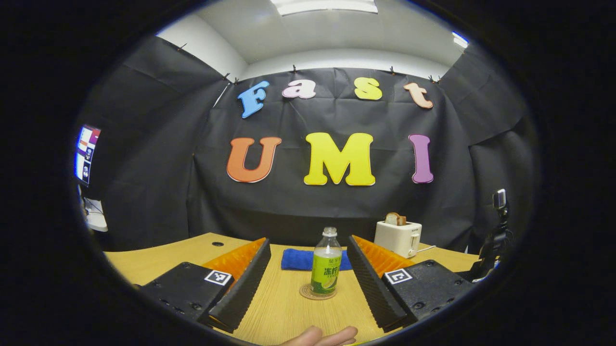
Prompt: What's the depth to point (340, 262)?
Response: 25.3 cm

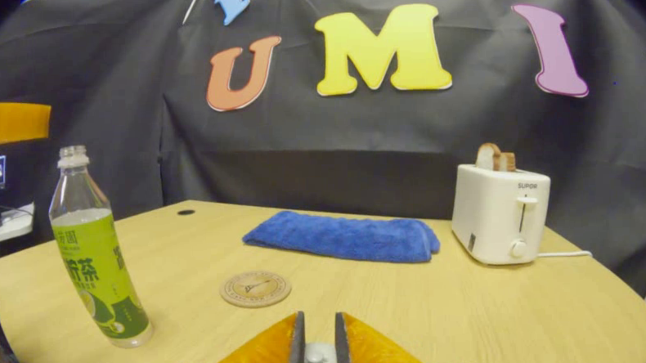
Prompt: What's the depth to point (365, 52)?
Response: 61.5 cm

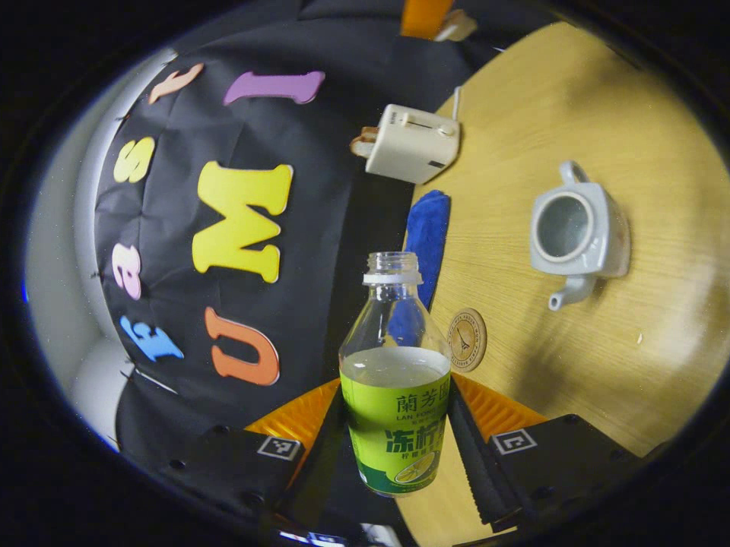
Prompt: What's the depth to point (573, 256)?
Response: 8.8 cm

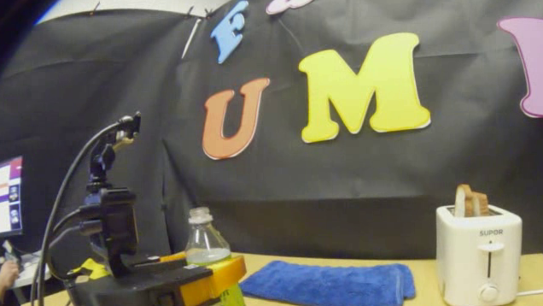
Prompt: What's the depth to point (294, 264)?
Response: 61.0 cm

